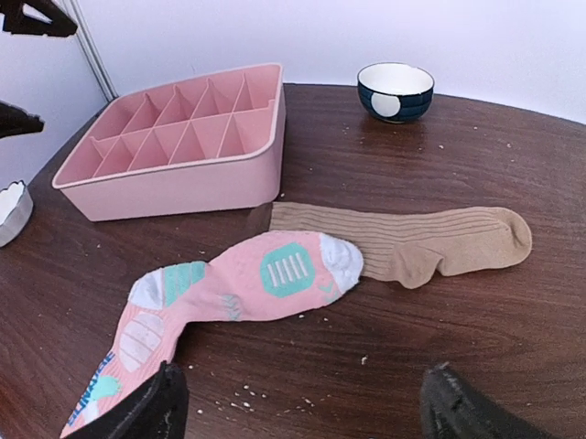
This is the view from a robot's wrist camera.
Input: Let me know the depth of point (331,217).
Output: About 12.8 inches
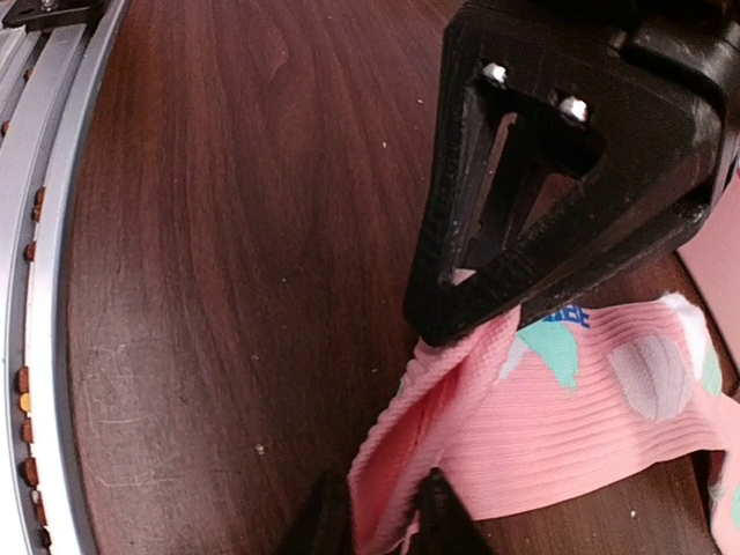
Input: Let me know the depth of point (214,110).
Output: About 6.1 inches
